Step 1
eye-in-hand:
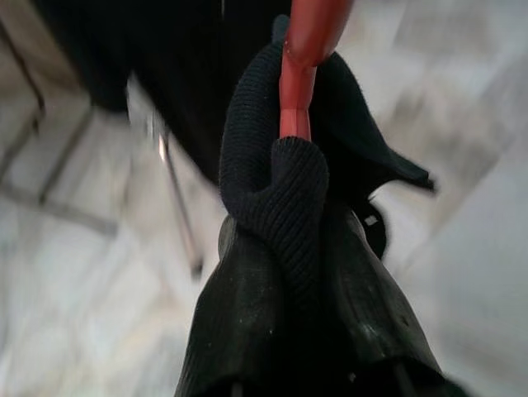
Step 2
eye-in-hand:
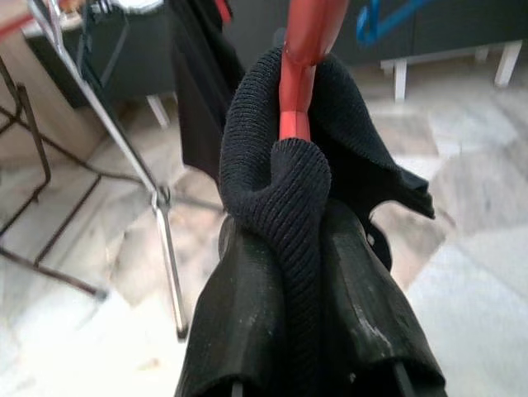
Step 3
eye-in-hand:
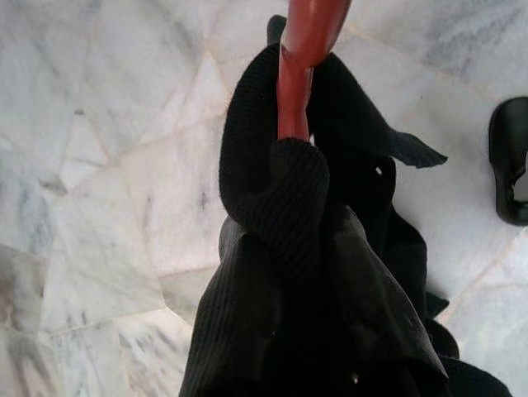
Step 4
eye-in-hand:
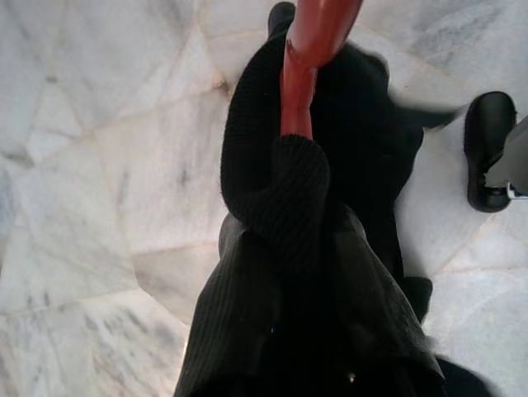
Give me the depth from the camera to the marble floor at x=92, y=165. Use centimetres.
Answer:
81.6 centimeters
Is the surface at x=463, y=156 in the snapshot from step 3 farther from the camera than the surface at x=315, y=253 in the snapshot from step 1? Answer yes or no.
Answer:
yes
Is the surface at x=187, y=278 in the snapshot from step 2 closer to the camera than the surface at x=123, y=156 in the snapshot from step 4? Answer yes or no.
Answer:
no
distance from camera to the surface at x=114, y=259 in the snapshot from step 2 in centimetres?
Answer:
113.6 centimeters
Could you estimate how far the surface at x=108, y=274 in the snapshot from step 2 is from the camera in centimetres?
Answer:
109.4 centimeters
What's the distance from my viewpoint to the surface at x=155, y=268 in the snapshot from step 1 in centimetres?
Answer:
88.4 centimeters
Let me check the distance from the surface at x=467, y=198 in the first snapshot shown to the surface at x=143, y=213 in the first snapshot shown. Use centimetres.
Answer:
85.6 centimeters
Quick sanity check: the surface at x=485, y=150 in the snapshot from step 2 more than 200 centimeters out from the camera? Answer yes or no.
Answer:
no
